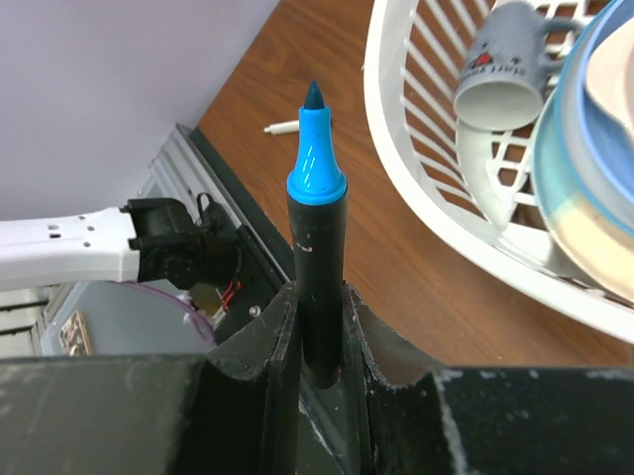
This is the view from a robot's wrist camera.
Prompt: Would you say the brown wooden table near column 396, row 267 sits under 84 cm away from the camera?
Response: yes

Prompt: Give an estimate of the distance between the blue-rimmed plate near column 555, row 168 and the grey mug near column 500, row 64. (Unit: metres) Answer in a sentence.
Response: Measured in 3D, the distance from the blue-rimmed plate near column 555, row 168 to the grey mug near column 500, row 64 is 0.090 m.

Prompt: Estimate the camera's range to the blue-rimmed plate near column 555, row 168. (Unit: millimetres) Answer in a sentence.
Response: The blue-rimmed plate near column 555, row 168 sits 267 mm from the camera.

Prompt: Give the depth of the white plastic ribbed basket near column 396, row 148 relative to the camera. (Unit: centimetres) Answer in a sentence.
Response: The estimated depth of the white plastic ribbed basket near column 396, row 148 from the camera is 23.0 cm.

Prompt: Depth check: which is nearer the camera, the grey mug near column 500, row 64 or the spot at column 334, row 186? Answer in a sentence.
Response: Comparing how far the grey mug near column 500, row 64 and the spot at column 334, row 186 are from the camera, the nearer is the spot at column 334, row 186.

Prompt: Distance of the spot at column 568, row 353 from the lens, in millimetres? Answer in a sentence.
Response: The camera is separated from the spot at column 568, row 353 by 296 mm.

